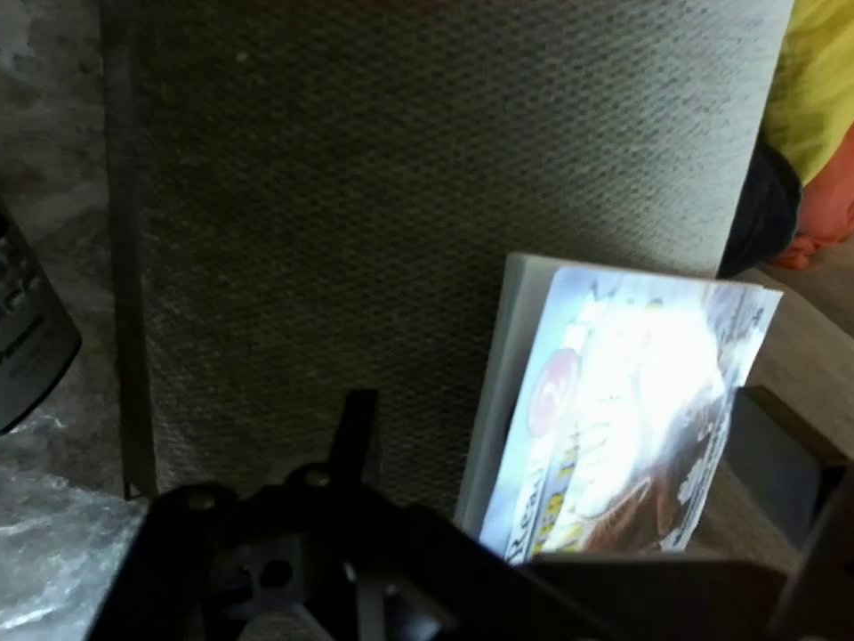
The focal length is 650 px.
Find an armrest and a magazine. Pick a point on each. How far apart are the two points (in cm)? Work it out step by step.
Armrest: at (398, 178), depth ~ 16.0 cm
Magazine: at (619, 409), depth ~ 20.8 cm
Gap across the image ~ 9.2 cm
Depth gap = 20.8 - 16.0 = 4.8 cm
Distance = sqrt(gap across the image**2 + depth gap**2) = sqrt(9.2**2 + 4.8**2) = 10.4 cm
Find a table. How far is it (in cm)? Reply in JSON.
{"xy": [49, 523], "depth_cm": 23.1}
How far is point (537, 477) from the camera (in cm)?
18.2
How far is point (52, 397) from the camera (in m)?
0.222
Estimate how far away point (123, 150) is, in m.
0.205
